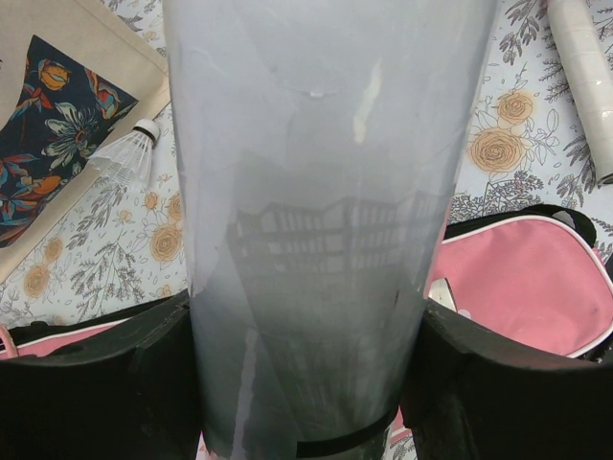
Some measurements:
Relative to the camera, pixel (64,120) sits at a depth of 13.6 inches.
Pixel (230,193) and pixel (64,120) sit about 14.4 inches from each other.
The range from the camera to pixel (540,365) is 2.4 inches.
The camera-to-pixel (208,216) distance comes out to 2.8 inches.
